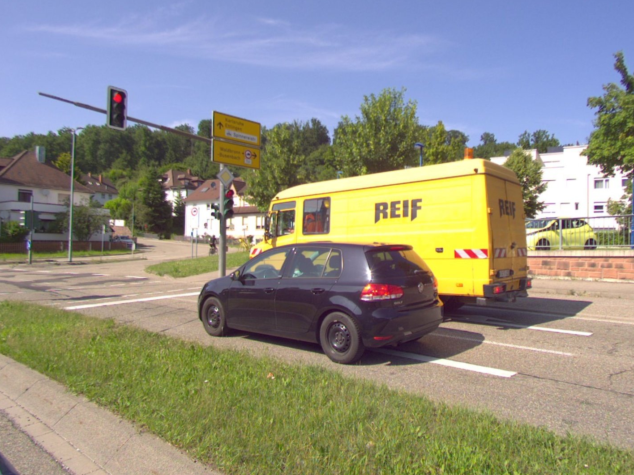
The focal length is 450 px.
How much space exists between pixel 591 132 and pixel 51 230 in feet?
164

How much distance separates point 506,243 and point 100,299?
10.8 metres

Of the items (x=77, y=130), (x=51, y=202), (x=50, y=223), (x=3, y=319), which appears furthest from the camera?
(x=51, y=202)

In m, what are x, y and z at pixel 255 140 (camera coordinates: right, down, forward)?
(-2.53, -3.95, 18.82)

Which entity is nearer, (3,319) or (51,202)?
(3,319)

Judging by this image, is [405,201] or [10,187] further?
[10,187]

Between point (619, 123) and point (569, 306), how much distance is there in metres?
7.93

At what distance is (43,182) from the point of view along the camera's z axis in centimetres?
5518

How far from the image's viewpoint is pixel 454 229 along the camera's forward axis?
7.25m

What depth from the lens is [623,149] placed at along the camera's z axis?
1335 cm

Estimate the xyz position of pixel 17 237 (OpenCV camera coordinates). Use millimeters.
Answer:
(-28529, -17, 44431)

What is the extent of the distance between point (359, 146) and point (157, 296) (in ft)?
36.1

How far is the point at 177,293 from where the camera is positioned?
45.1ft

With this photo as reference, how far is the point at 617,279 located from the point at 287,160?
21373 mm

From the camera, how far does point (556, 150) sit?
56.6m

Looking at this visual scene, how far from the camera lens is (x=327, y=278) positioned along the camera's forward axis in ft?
18.1

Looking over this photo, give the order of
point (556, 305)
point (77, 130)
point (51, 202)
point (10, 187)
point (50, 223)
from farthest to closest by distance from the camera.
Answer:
point (51, 202)
point (10, 187)
point (50, 223)
point (77, 130)
point (556, 305)

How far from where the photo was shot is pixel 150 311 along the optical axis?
9.93 m

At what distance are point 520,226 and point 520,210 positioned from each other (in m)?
0.34

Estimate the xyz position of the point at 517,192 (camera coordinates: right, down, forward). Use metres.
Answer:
(3.70, -0.80, 8.03)

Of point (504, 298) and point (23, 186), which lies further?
point (23, 186)

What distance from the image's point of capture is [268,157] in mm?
31278

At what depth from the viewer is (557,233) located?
626 inches
